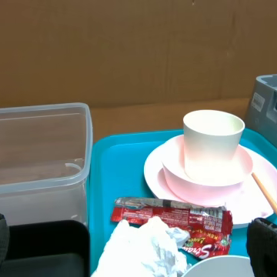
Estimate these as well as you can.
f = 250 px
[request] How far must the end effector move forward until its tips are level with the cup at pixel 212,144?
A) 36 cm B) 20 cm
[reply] B) 20 cm
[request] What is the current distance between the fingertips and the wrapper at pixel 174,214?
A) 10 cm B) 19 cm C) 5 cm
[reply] B) 19 cm
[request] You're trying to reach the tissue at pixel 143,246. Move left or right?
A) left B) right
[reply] B) right
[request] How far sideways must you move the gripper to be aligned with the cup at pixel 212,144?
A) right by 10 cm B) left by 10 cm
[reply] A) right by 10 cm
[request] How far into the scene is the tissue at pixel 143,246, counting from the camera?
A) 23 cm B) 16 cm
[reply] A) 23 cm
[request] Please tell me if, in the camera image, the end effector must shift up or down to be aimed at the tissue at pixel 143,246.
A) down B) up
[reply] A) down
